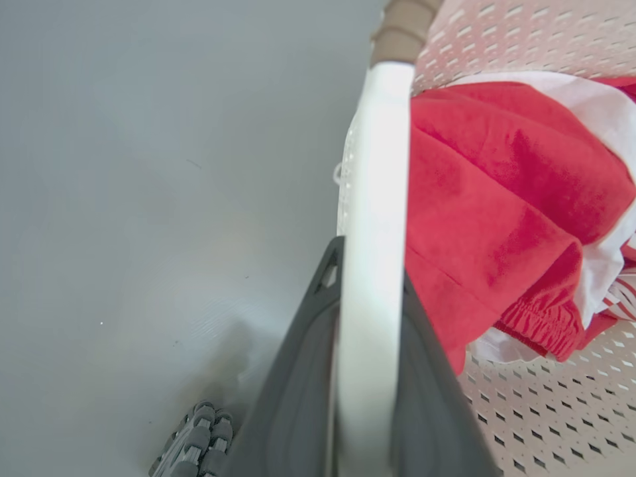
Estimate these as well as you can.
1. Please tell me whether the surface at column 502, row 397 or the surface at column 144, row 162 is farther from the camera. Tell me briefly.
the surface at column 144, row 162
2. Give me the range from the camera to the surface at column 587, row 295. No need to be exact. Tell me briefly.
16 centimeters.
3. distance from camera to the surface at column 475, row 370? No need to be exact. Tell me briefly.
About 20 centimeters from the camera.
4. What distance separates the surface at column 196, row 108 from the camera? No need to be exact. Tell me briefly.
Close to 23 centimeters.
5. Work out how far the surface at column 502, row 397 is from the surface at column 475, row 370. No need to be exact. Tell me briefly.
I'd say 2 centimeters.
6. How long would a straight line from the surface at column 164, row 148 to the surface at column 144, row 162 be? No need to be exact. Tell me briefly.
They're about 2 centimeters apart.
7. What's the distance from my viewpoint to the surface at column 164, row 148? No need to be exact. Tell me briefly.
24 centimeters from the camera.
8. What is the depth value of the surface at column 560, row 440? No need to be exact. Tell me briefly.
Maybe 16 centimeters.
